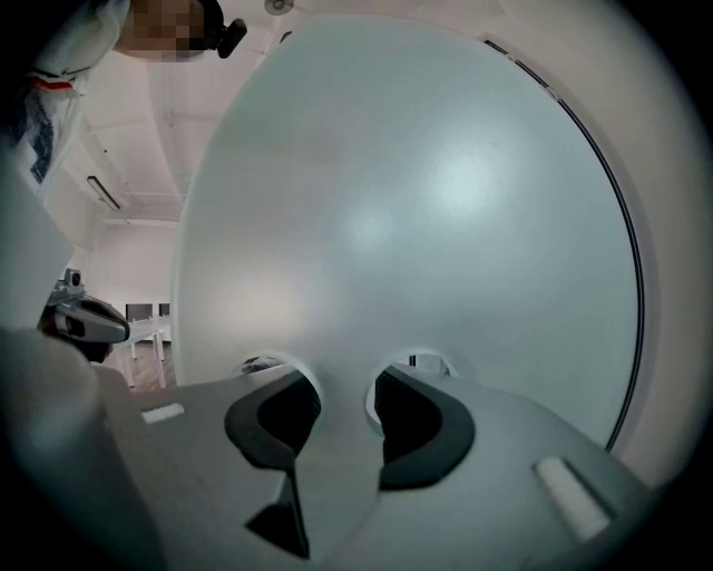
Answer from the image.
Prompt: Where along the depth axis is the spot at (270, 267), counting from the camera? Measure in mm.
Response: 116 mm.

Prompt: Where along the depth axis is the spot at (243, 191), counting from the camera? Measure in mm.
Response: 119 mm.

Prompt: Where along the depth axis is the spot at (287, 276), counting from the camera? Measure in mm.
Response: 115 mm.

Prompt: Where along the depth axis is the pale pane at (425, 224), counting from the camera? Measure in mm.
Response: 111 mm.

